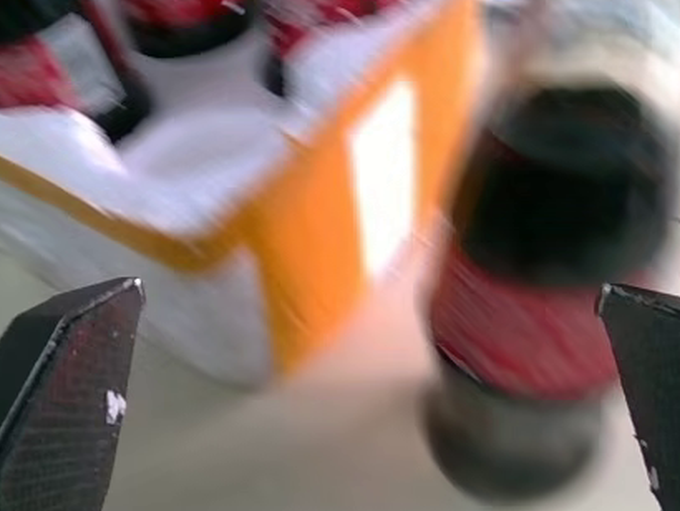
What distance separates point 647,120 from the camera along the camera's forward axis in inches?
4.64

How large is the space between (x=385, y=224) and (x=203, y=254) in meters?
0.099

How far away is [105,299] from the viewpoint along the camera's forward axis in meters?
0.083

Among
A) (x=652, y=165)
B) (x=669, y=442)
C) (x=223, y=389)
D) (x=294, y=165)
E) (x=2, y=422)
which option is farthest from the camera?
(x=223, y=389)

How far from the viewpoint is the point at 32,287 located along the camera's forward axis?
28.6cm

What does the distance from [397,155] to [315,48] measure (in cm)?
4.6

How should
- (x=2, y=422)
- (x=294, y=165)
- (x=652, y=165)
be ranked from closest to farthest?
(x=2, y=422), (x=652, y=165), (x=294, y=165)

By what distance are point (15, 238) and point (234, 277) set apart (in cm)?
12.3

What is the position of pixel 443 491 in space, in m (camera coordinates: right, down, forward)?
(0.032, 0.075, 0.209)

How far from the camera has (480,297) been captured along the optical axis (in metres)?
0.144

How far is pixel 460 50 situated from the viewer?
9.84 inches

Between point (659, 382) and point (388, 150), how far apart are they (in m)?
0.147

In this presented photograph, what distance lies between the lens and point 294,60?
20.9 cm

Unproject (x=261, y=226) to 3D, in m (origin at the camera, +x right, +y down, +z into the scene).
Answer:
(-0.021, -0.008, 0.171)

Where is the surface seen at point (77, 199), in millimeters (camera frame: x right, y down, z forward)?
(-73, -15, 175)

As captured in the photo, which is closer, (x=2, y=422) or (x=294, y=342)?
(x=2, y=422)

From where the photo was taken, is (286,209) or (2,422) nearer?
(2,422)

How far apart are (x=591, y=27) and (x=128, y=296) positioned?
0.295 ft

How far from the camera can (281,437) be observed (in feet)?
0.738

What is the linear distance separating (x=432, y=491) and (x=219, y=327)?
0.085m

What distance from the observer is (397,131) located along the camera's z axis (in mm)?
224

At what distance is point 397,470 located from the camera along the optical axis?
214 millimetres

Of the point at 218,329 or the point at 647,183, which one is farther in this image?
the point at 218,329
